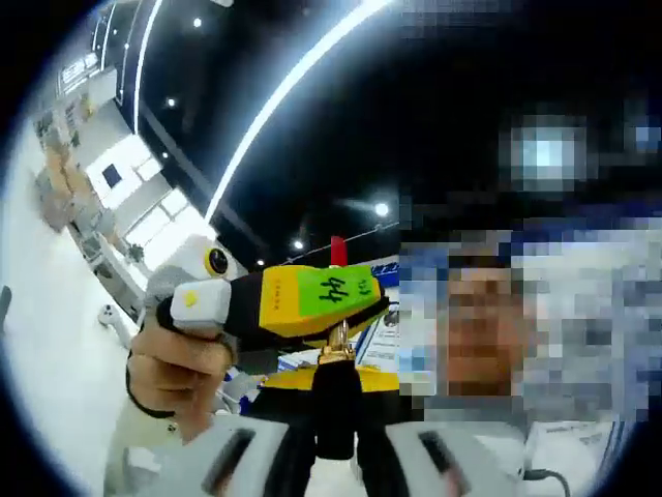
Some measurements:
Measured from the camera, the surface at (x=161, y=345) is 91 millimetres away.
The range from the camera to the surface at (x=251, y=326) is 97 millimetres.
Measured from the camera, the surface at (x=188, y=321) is 92 millimetres away.
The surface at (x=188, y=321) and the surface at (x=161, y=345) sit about 32 millimetres from each other.
